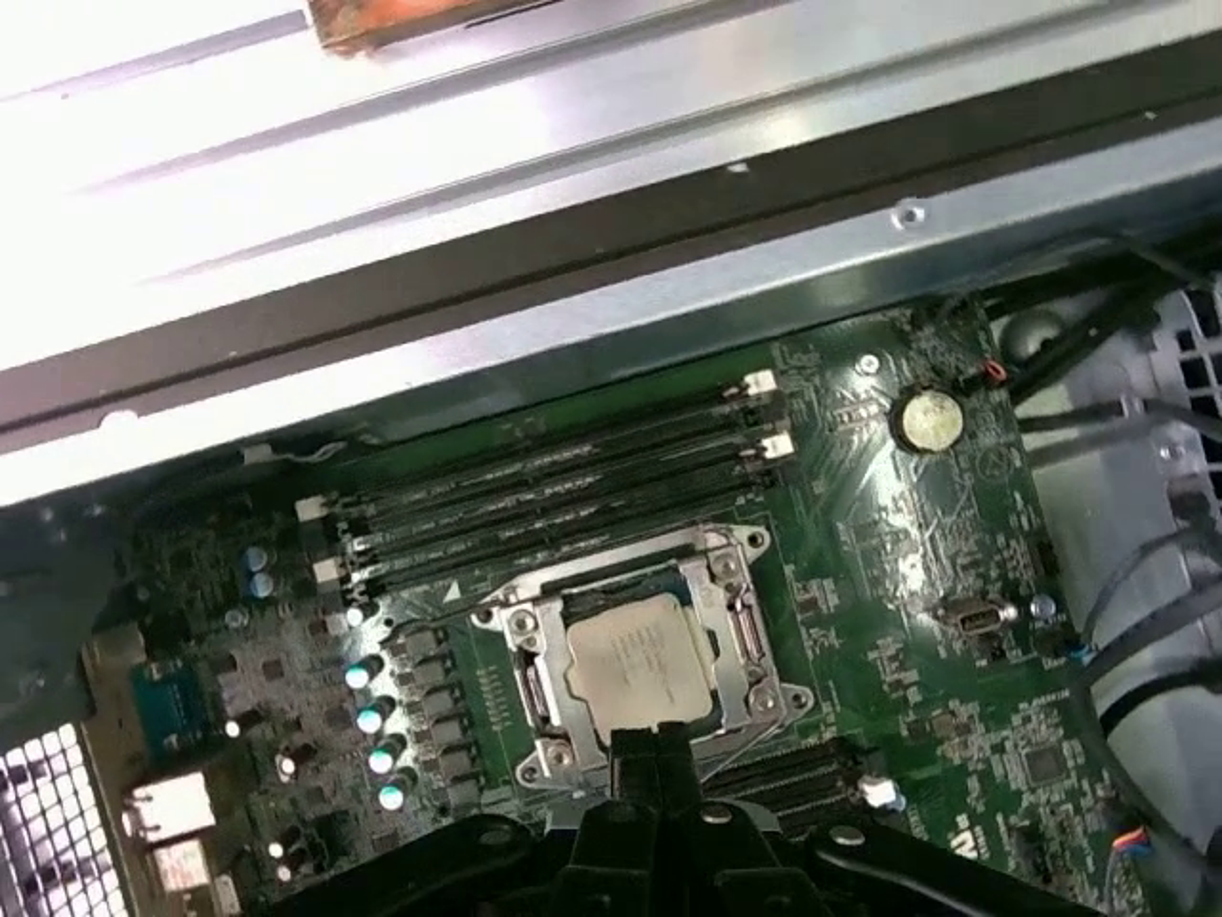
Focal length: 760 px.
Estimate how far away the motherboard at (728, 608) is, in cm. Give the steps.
Actual size ≈ 30.3 cm
Edge pixels: (139, 614), (1062, 605)
Size in the image = √((1062 - 139)² + (614 - 605)²) = 923 px
Depth = focal length · actual size / size in the image = 760 · 30.3 / 923 = 24.9 cm
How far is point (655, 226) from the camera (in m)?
0.10
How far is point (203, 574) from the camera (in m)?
0.26
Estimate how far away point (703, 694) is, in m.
0.25
